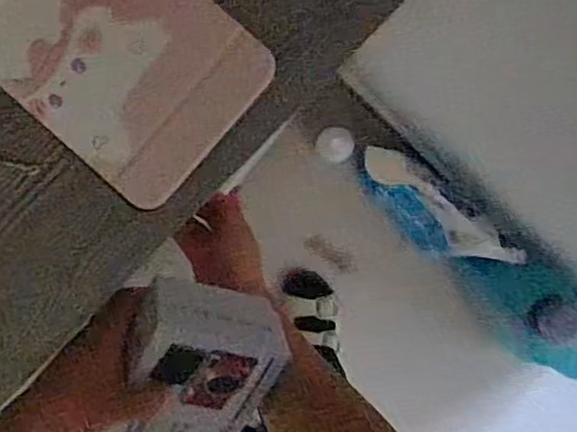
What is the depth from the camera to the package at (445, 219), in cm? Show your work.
Edges: (369, 146), (509, 263)
Real span across the line of sight: about 27.6 cm
Span in the image = sqrt((509 - 369)^2 + (263 - 146)^2) = 182 px
Focal length: about 640 px
Distance from the camera = focal length * real span / span in the image = 640 * 27.6 / 182 = 97.1 cm
